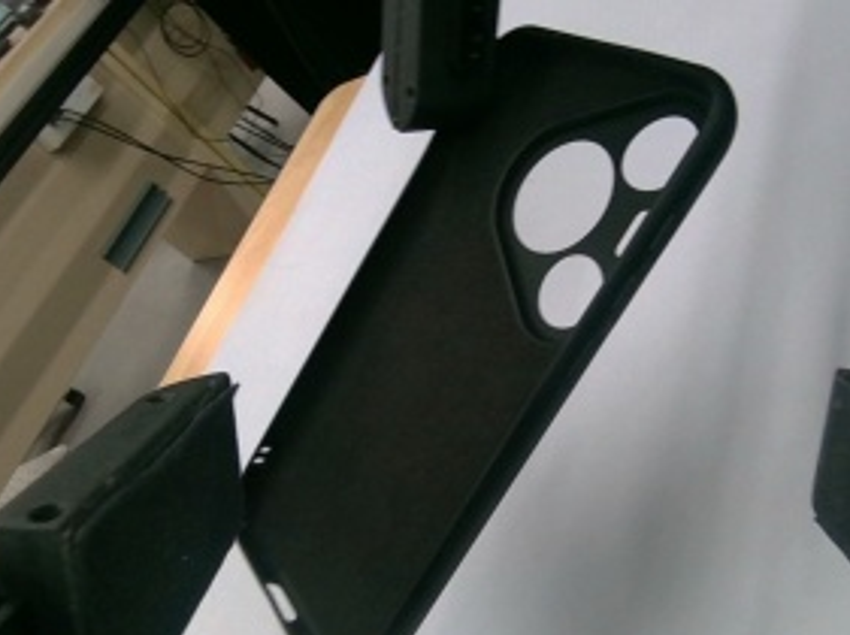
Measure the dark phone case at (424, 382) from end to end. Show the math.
Physical size ≈ 16.0 cm
Edge pixels: (286, 596), (639, 53)
Apparent size = √((639 − 286)² + (596 − 53)²) = 648 px
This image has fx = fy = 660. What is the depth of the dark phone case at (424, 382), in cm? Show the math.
Distance = focal length × physical size ÷ apparent size = 660 × 16.0 ÷ 648 = 16.3 cm
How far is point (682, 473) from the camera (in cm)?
23.4
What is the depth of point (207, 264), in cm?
205.2
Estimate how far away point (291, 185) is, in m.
0.59
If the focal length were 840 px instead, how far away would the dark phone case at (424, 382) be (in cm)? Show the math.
Distance = focal length × physical size ÷ apparent size = 840 × 16.0 ÷ 648 = 20.7 cm
